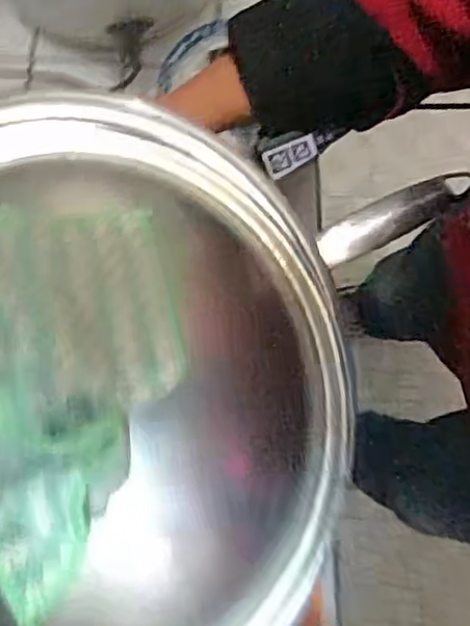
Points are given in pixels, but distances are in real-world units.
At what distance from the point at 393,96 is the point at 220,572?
1.000 feet

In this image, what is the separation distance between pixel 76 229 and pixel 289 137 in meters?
0.194

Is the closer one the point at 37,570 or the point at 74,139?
the point at 37,570

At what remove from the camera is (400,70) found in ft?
1.516

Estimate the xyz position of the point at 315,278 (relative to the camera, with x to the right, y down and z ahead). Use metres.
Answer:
(0.047, -0.024, 0.440)

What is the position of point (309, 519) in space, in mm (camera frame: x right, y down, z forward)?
(35, 100, 407)

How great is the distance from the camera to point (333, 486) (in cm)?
41.3

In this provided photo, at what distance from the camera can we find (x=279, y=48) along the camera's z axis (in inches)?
18.52

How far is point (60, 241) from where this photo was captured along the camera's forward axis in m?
0.357

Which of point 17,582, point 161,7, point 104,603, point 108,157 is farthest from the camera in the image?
point 161,7

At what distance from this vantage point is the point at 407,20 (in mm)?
450

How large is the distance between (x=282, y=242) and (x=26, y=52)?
428 millimetres

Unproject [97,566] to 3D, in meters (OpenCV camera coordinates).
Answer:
(-0.073, 0.123, 0.390)

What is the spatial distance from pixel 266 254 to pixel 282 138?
102mm

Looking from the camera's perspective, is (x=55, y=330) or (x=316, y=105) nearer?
(x=55, y=330)

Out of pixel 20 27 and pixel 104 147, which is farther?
pixel 20 27

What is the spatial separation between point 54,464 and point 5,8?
58.5cm

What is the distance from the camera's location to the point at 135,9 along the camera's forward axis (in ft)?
2.073

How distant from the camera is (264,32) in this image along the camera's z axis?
46.9cm

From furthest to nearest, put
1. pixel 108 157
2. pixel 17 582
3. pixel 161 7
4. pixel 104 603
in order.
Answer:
1. pixel 161 7
2. pixel 108 157
3. pixel 104 603
4. pixel 17 582

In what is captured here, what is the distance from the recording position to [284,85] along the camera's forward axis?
47.6 cm

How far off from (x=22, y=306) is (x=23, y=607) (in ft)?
0.378

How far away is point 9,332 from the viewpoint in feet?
1.005
